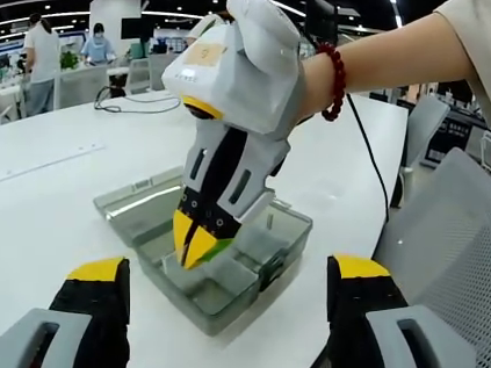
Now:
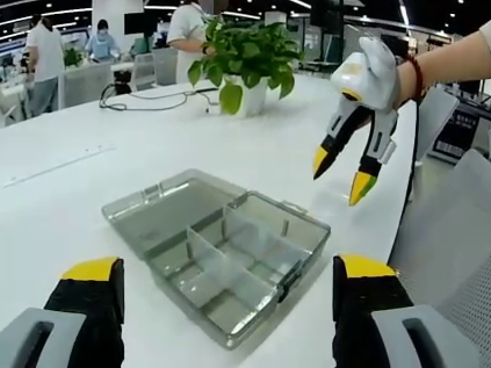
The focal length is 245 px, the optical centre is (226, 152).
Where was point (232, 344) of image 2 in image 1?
[215, 328]
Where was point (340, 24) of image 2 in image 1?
[334, 34]
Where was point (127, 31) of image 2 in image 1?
[123, 36]
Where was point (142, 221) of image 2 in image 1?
[131, 212]
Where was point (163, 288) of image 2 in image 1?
[149, 274]
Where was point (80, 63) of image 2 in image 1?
[76, 66]
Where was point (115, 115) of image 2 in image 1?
[109, 116]
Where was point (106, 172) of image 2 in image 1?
[99, 169]
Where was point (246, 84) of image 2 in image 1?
hidden
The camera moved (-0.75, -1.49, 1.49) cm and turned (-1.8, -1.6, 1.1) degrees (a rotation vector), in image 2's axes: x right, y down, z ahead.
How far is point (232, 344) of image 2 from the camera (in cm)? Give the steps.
In image 1: (215, 328)
Lens distortion: too large to triangulate
Depth by eye ≈ 15.3 cm
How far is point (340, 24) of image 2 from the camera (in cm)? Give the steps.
In image 1: (334, 34)
Lens distortion: too large to triangulate
Depth by eye ≈ 175.3 cm
